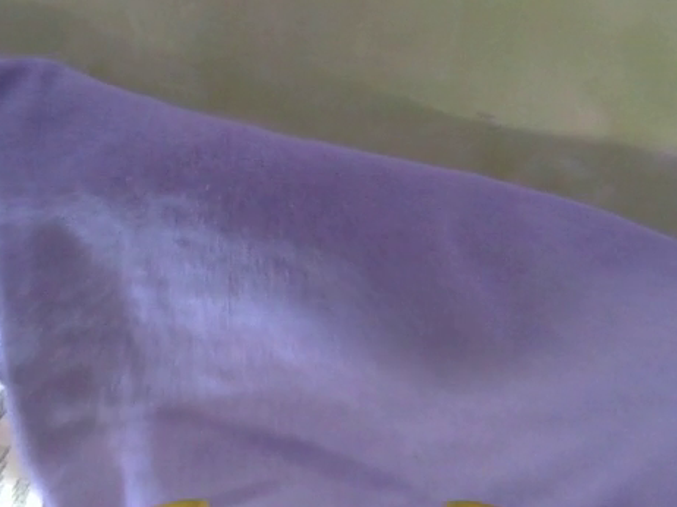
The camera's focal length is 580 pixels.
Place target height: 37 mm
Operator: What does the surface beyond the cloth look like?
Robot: A plain, dull greenish-tan surface
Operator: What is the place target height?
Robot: The place target height is 37 mm.
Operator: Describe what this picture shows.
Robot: A close view of a purple piece of fabric lying on a greenish-tan surface, with small yellow tips showing at the bottom edge.
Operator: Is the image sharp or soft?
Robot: The image is soft and somewhat blurry, with little fine detail.
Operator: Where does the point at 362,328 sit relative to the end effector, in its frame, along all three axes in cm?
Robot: 0.8cm right; 1.1cm up; 3.5cm forward
